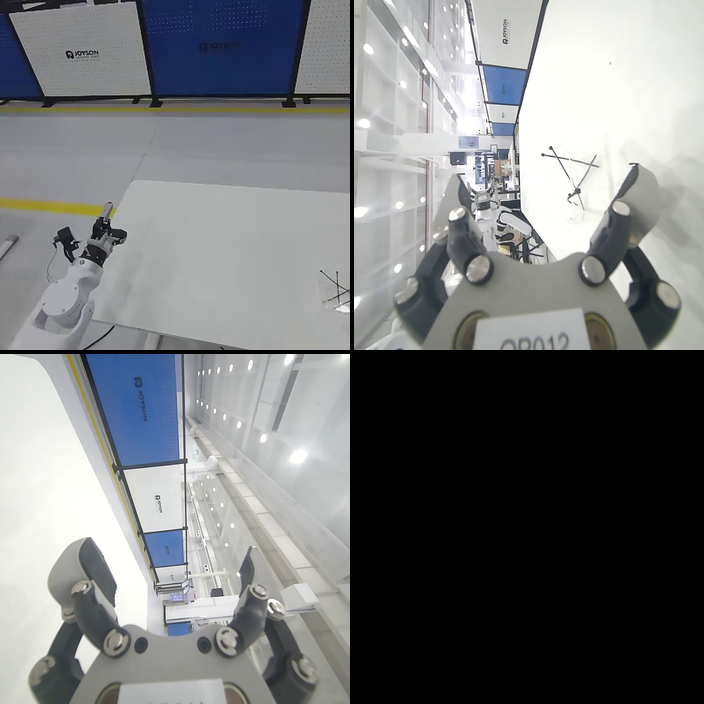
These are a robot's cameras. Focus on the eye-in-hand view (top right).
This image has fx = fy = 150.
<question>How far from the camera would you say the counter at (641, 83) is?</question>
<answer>10 centimeters</answer>
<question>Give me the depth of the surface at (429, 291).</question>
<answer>7 centimeters</answer>
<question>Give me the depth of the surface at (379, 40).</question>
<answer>327 centimeters</answer>
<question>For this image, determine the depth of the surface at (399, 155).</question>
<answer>364 centimeters</answer>
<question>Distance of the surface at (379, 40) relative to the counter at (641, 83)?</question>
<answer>527 centimeters</answer>
